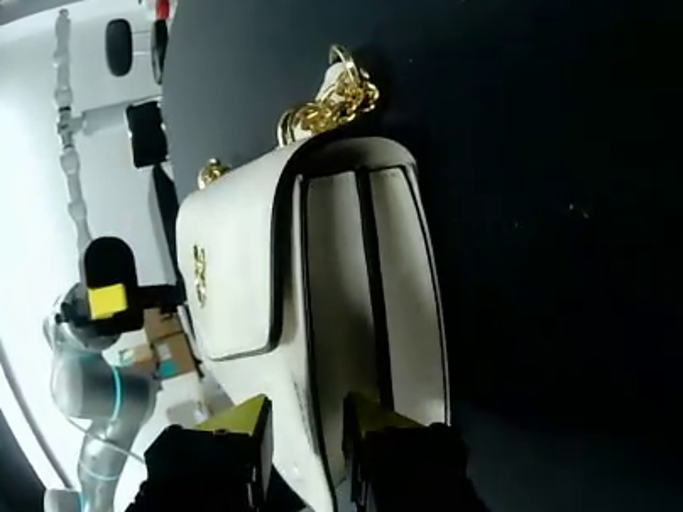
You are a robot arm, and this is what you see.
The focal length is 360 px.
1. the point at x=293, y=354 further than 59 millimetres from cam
Yes
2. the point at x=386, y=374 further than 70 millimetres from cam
Yes
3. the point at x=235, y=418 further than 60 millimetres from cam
Yes
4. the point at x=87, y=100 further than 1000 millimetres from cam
Yes
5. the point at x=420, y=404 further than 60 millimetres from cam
Yes
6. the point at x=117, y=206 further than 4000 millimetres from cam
No
